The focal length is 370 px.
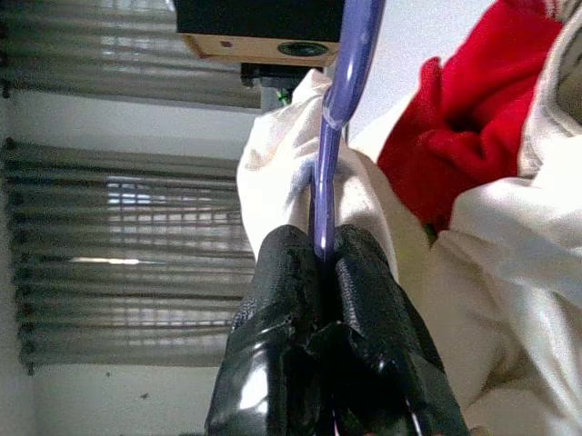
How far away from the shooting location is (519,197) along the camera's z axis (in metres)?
0.127

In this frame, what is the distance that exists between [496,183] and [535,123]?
2.6 cm

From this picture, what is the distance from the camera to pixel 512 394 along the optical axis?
0.143 m

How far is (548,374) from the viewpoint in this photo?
4.93 inches

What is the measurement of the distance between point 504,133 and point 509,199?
0.133 ft

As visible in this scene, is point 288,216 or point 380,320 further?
point 288,216

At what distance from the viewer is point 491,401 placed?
14.7 centimetres

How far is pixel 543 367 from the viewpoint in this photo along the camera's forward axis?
0.127 metres

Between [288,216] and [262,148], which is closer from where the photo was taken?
[288,216]

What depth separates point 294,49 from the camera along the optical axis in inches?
32.32

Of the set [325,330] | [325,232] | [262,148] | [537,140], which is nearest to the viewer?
[325,330]

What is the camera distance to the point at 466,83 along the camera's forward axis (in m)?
0.197

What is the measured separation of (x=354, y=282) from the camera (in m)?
0.069

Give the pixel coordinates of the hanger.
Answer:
(334,91)

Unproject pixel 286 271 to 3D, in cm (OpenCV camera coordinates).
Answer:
(-0.1, 1.0, 7.1)

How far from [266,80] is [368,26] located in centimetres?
107.1

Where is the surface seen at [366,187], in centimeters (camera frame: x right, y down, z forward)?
(2.2, -0.9, 11.1)

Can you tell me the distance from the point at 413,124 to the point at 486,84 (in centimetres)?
5.3
